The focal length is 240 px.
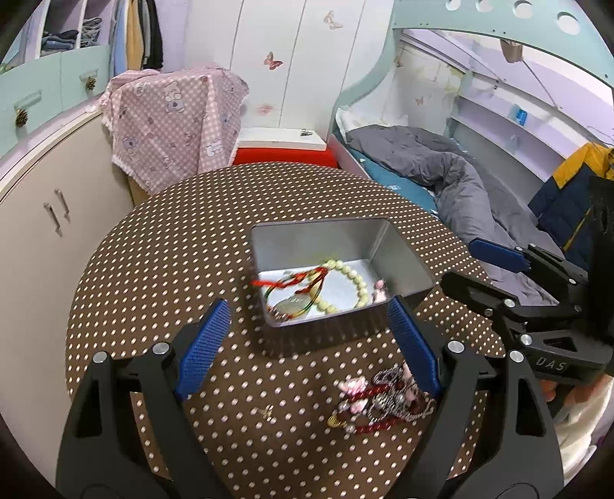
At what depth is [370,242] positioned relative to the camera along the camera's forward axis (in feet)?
0.85

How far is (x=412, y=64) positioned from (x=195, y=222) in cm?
194.7

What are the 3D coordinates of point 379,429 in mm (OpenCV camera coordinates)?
(58, 156, 139)

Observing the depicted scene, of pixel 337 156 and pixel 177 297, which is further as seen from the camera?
pixel 337 156

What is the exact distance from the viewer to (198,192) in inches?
12.95

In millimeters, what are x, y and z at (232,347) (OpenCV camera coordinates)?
(-64, 94, 180)

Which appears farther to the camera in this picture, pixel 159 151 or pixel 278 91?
pixel 278 91

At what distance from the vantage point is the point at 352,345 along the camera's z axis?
0.653ft

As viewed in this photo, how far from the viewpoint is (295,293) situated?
0.735 ft

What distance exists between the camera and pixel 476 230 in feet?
2.22

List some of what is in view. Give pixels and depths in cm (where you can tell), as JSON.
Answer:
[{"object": "pale bead bracelet", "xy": [351, 275]}, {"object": "brown dotted round table", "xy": [160, 246], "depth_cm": 24.1}, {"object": "pendant", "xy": [293, 304], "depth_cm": 21.2}, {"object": "open silver tin", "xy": [403, 255], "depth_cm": 22.1}]

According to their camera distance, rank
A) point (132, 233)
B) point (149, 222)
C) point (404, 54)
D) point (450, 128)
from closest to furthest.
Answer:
point (132, 233), point (149, 222), point (404, 54), point (450, 128)

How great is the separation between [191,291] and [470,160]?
165.3 centimetres

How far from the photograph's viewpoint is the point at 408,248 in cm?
21.3

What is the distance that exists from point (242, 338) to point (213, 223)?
15.7 centimetres

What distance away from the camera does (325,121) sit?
1.61 m

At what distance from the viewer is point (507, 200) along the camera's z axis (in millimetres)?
952

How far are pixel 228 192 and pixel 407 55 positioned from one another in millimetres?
1841
